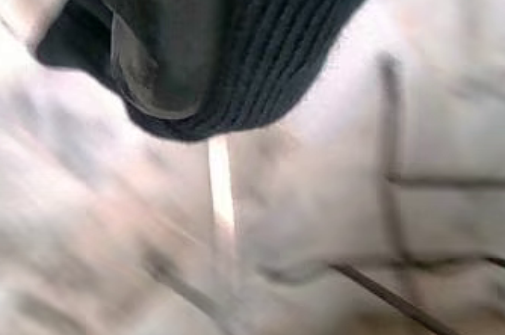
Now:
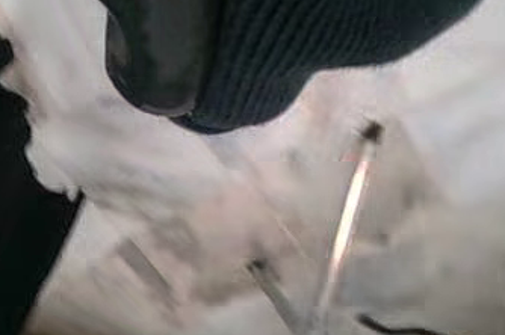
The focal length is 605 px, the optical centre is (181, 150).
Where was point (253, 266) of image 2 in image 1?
[156, 272]
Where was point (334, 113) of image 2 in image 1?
hidden
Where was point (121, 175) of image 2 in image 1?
out of view
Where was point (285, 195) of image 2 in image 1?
[159, 193]
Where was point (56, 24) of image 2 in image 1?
out of view
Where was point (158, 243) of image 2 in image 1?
[54, 288]
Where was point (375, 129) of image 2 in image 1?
hidden
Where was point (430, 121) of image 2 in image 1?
hidden
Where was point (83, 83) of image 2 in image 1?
out of view
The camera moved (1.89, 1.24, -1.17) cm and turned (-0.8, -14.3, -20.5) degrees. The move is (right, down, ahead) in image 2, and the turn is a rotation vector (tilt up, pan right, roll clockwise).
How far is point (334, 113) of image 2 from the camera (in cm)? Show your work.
Match in image 1: hidden, so can't triangulate
Depth ≈ 101.2 cm
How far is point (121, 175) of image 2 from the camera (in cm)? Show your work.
Match in image 1: out of view, so can't triangulate
Depth ≈ 120.2 cm
